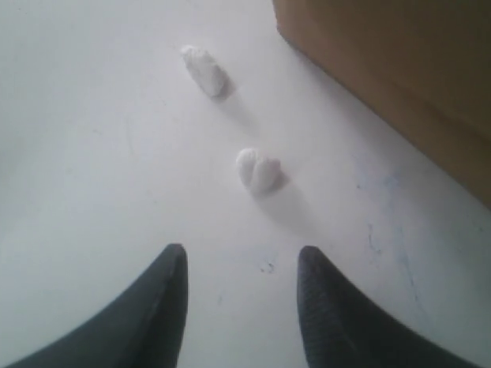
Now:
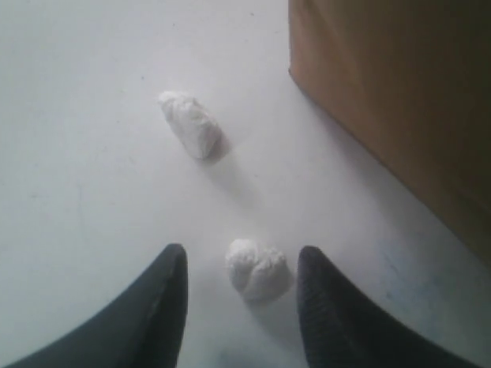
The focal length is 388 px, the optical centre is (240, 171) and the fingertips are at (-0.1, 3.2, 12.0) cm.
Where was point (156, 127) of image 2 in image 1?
[179, 74]
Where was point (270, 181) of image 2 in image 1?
[266, 109]
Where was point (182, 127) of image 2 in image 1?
[199, 71]
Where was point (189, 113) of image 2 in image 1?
[203, 58]
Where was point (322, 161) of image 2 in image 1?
[305, 94]
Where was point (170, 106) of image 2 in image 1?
[189, 55]
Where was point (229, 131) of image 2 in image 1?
[233, 76]
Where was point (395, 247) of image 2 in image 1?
[364, 153]
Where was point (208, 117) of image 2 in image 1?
[218, 63]
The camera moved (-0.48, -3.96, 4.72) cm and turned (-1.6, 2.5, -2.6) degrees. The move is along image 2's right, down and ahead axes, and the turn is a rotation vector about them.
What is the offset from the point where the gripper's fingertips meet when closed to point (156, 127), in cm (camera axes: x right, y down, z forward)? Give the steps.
Same point in image 1: (179, 74)
Lens distortion: small
With the camera's turn undone = (179, 74) rotated by (1.6, -2.5, 2.6) degrees = (166, 59)
Disparity in y = 59 - 127 = -68 px
Pixels from centre = 59 - 171 = -112 px
Depth = (focal length * move down - pixels from centre * move ahead) / disparity = (388 * (-3.96) - (-112) * 4.72) / (-68) = (-1536.48 - (-528.64)) / (-68) = -1007.84 / (-68) = 14.8 cm
Right of the camera = (x - centre x) * depth / focal length = (156 - 240) * 14.8 / 388 = -3.2 cm
Down from the camera = (y - centre y) * depth / focal length = (127 - 171) * 14.8 / 388 = -1.7 cm
From the fingertips = (right, down, depth) - fingertips = (-3.2, -1.7, 14.8) - (-0.1, 3.2, 12.0) = (-3.1, -4.9, 2.8) cm
Would closing now pinch that exact spot? no
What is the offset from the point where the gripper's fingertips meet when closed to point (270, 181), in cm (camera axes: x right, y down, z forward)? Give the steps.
Same point in image 1: (266, 109)
Lens distortion: small
With the camera's turn undone = (266, 109) rotated by (1.6, -2.5, 2.6) degrees = (252, 99)
Disparity in y = 99 - 181 = -82 px
Pixels from centre = 99 - 171 = -72 px
Depth = (focal length * move down - pixels from centre * move ahead) / disparity = (388 * (-3.96) - (-72) * 4.72) / (-82) = (-1536.48 - (-339.84)) / (-82) = -1196.64 / (-82) = 14.6 cm
Right of the camera = (x - centre x) * depth / focal length = (270 - 240) * 14.6 / 388 = 1.1 cm
Down from the camera = (y - centre y) * depth / focal length = (181 - 171) * 14.6 / 388 = 0.4 cm
From the fingertips = (right, down, depth) - fingertips = (1.1, 0.4, 14.6) - (-0.1, 3.2, 12.0) = (1.2, -2.8, 2.6) cm
Would closing now pinch that exact spot? no
